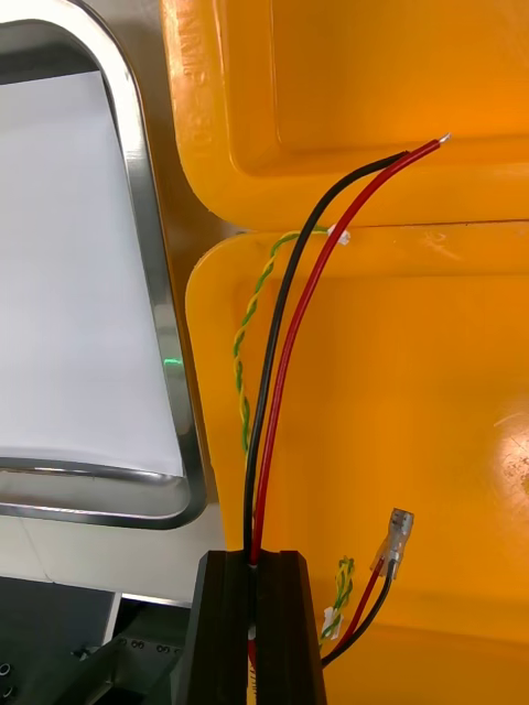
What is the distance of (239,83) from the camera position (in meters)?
0.13

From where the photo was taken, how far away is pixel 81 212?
207 millimetres

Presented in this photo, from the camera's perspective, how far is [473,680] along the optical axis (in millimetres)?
272

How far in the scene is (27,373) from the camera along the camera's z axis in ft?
0.85

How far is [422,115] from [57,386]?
23.3cm

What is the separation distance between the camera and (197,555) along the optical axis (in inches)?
12.20

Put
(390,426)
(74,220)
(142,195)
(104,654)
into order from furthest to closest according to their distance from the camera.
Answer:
(104,654) > (390,426) > (74,220) > (142,195)

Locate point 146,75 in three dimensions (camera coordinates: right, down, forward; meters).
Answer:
(-0.045, -0.115, 0.179)

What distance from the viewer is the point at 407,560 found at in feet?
0.88

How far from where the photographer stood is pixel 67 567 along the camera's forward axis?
347mm

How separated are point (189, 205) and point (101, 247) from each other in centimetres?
4.9

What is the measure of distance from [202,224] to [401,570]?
0.791ft

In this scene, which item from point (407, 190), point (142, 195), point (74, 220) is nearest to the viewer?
point (407, 190)

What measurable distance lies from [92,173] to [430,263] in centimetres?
15.4

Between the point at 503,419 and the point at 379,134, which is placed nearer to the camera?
the point at 379,134

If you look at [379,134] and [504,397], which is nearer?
[379,134]

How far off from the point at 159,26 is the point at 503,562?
326 millimetres

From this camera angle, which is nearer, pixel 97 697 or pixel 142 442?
pixel 142 442

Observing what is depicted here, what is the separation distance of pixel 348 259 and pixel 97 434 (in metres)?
0.20

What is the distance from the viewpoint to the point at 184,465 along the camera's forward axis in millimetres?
233

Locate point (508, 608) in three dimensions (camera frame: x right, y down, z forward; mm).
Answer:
(160, 162, 271)

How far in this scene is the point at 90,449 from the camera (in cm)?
27.7

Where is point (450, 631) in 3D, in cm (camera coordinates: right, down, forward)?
(13.2, 18.9, 29.0)
